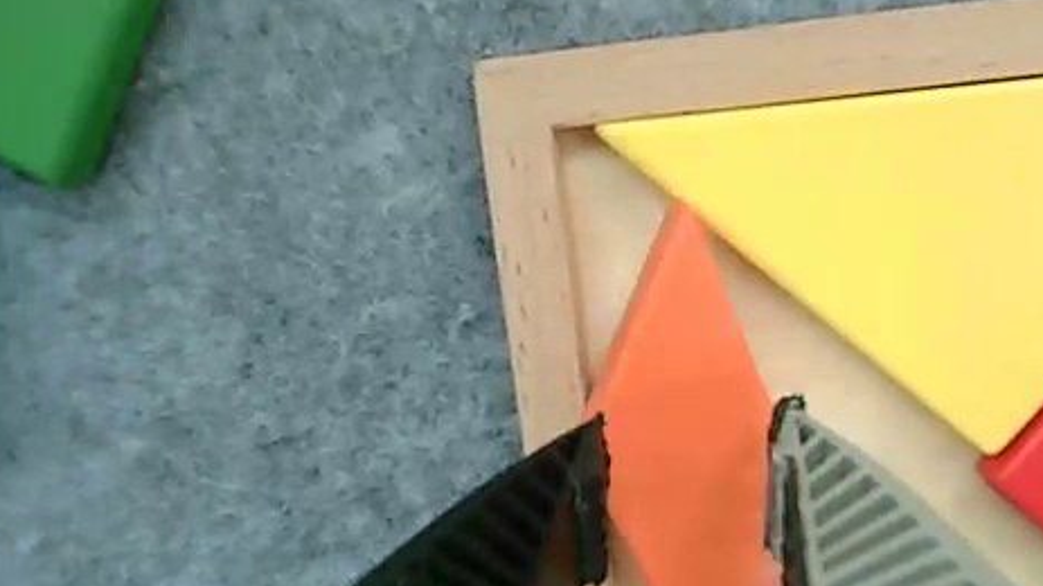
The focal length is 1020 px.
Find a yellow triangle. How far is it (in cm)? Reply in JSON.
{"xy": [972, 228], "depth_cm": 13.1}
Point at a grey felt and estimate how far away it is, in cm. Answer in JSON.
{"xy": [242, 370], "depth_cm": 14.9}
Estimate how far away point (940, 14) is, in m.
0.128
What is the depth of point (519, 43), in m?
0.140
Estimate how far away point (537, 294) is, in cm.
13.8
